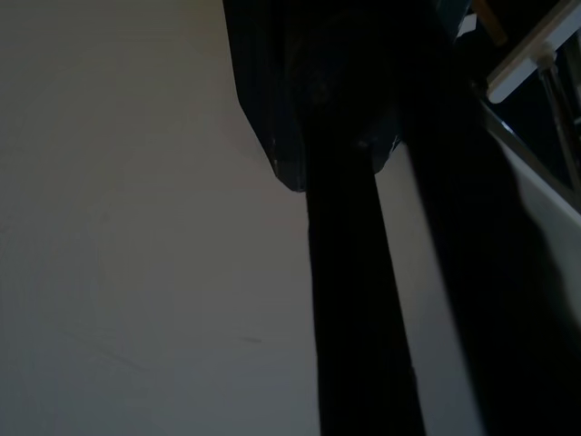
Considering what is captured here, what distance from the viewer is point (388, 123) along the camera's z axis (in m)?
0.07

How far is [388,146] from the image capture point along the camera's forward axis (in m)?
0.07

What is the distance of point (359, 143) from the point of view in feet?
0.22
